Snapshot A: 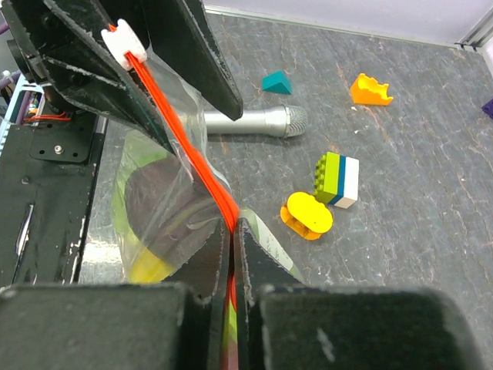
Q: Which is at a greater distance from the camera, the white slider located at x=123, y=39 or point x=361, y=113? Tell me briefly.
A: Farther: point x=361, y=113
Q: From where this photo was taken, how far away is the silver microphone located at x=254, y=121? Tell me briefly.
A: I'd estimate 464 millimeters.
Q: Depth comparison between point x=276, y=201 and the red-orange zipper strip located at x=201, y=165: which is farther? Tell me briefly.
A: My answer is point x=276, y=201.
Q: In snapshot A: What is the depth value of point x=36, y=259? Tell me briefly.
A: Somewhere near 362 millimeters.
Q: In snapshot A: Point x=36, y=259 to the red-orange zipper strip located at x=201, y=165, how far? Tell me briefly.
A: The distance is about 326 millimeters.
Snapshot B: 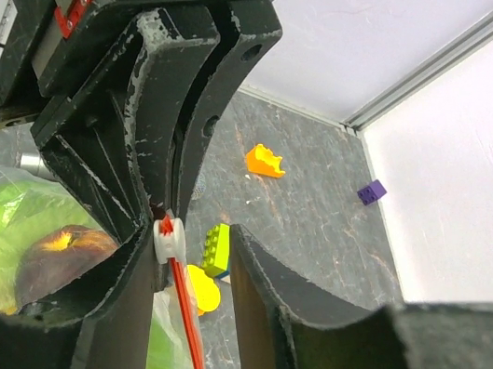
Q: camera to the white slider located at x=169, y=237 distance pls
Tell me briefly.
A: About 138 millimeters from the camera.
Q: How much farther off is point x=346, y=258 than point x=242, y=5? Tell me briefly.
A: Depth difference is 594 millimeters.
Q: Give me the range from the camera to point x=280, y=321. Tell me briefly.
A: Roughly 64 millimeters from the viewpoint.
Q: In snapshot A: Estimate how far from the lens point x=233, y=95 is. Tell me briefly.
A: That's 157 millimeters.
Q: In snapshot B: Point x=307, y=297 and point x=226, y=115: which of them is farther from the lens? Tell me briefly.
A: Point x=226, y=115.
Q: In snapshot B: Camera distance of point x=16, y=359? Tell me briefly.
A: 39 millimeters, roughly.
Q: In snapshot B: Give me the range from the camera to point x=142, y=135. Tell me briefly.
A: Its depth is about 117 millimeters.
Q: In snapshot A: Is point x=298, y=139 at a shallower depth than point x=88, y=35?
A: No.
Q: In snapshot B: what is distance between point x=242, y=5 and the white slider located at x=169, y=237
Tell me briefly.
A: It comes to 78 millimeters.
